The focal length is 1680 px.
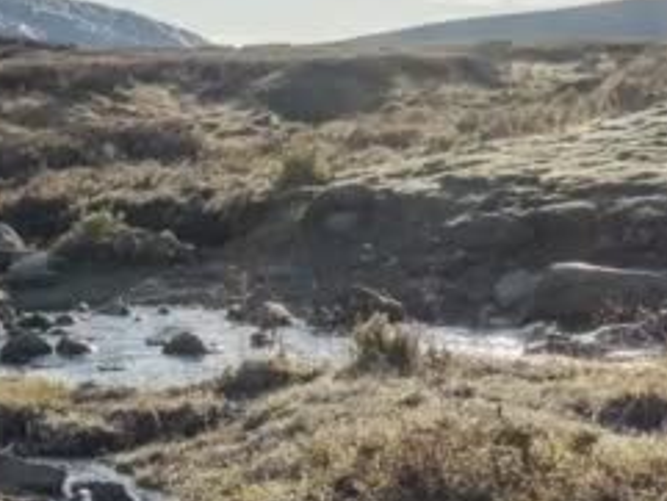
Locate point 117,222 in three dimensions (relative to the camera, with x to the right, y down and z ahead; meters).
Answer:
(-4.65, -0.60, 36.17)

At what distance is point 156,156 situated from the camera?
47809 mm

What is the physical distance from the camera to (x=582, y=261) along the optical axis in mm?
30316

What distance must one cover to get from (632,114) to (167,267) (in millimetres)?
15165

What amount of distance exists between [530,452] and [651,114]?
30.2 metres

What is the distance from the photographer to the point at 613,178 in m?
33.9

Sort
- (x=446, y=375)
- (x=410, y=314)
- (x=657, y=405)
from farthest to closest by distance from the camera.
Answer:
1. (x=410, y=314)
2. (x=446, y=375)
3. (x=657, y=405)

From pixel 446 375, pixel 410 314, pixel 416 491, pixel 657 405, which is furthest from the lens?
pixel 410 314

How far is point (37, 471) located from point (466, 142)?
2638cm

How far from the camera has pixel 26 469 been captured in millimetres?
18248

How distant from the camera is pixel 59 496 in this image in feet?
58.7

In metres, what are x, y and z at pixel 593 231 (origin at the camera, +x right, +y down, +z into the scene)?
(4.80, -0.35, 31.30)

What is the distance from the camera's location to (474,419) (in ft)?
51.6

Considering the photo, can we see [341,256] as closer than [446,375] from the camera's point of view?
No

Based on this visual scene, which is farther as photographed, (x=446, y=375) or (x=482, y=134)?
(x=482, y=134)

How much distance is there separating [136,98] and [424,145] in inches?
875

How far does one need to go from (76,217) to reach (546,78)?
32080 millimetres

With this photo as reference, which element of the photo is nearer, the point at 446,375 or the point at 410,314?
the point at 446,375

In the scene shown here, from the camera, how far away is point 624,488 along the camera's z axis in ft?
42.3

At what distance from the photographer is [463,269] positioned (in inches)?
1223

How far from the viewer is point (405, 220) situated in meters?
33.9

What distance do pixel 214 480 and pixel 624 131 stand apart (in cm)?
2518

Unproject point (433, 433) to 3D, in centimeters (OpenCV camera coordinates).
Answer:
(88, 161, 1484)
